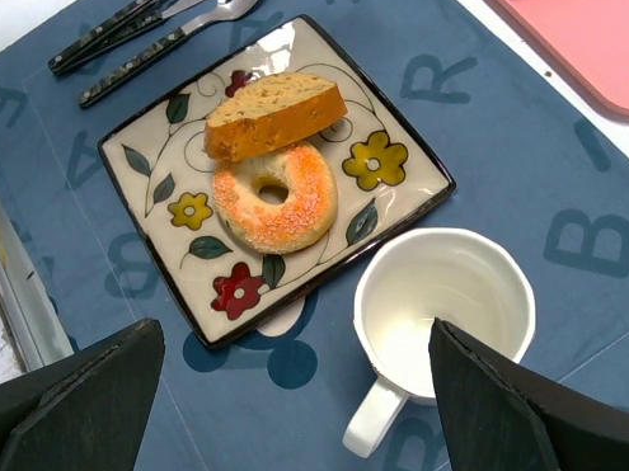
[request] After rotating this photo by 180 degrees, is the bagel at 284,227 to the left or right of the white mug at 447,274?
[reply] right
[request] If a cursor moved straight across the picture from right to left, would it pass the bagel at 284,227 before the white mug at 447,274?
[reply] no
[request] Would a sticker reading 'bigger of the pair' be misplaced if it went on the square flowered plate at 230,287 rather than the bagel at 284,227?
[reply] no
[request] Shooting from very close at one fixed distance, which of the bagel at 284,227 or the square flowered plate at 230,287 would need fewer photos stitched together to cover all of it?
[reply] the bagel
